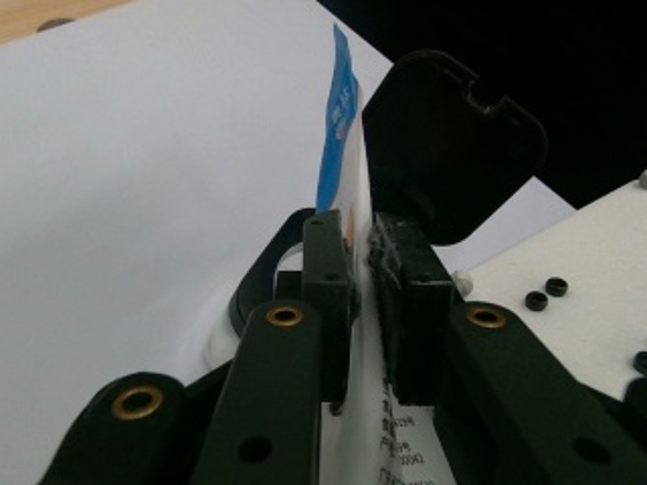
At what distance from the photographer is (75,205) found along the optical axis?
0.821ft

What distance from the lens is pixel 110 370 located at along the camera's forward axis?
21.5 cm

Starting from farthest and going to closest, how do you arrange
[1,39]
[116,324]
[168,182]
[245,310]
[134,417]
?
[1,39] > [168,182] > [116,324] > [245,310] > [134,417]

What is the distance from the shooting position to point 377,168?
205 mm

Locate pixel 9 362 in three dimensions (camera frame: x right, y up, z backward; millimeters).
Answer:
(-147, -56, -200)

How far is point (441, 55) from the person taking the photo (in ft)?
0.582

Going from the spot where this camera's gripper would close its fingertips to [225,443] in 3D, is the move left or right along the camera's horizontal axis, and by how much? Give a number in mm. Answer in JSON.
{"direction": "left", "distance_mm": 18}

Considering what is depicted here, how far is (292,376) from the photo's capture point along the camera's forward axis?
60mm

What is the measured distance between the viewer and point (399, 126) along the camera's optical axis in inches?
7.62

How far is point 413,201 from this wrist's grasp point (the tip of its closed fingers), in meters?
0.104

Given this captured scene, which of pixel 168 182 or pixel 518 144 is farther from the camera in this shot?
pixel 168 182

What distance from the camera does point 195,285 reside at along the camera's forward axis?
0.255 metres

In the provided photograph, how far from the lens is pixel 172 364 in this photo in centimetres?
22.8

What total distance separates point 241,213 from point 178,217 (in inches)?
1.63

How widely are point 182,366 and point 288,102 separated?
0.233m

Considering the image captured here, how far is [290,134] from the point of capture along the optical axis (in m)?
0.348

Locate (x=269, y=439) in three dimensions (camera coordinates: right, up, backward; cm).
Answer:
(-0.6, -2.3, -5.0)

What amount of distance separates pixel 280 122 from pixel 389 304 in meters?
0.290

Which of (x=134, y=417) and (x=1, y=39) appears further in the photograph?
(x=1, y=39)

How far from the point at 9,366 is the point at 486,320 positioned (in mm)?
218

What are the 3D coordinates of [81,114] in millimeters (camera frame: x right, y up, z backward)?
(-158, 84, -283)

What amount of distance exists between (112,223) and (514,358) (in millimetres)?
244

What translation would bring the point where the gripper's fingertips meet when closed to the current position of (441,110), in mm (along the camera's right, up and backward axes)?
(42, 58, -73)

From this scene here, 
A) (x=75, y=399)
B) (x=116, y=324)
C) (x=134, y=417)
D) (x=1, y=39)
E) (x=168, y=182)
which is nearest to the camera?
(x=134, y=417)

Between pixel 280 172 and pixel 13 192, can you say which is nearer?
pixel 13 192

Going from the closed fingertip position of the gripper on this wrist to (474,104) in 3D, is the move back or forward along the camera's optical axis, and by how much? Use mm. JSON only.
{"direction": "forward", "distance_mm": 68}

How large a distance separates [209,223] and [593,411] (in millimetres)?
251
